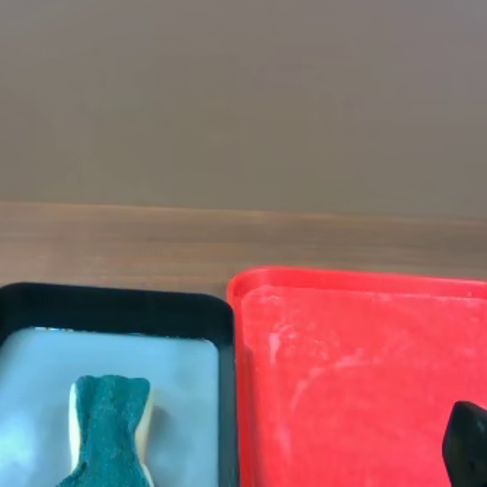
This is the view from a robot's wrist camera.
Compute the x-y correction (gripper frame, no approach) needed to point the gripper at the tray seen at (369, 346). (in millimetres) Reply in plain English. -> The in-plane displacement from the gripper axis to the tray seen at (369, 346) amounts to 131 millimetres to the right and 159 millimetres down.
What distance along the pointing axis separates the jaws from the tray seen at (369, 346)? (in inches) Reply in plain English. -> Ignoring sideways offset, the tray seen at (369, 346) is ahead of the fingertips along the tool axis by 9.6 inches.
